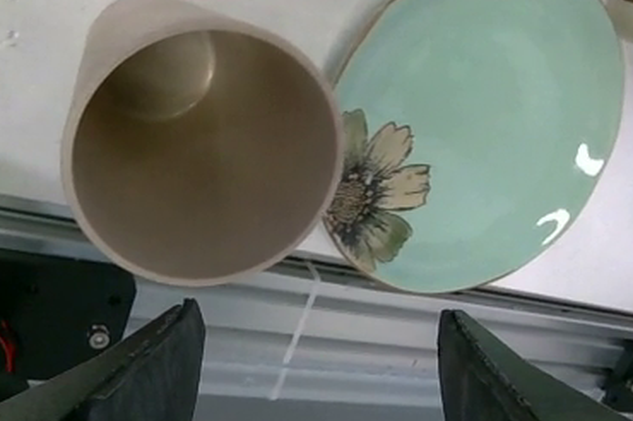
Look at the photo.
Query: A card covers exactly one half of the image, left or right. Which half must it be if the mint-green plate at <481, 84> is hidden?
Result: right
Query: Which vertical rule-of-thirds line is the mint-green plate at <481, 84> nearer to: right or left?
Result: right
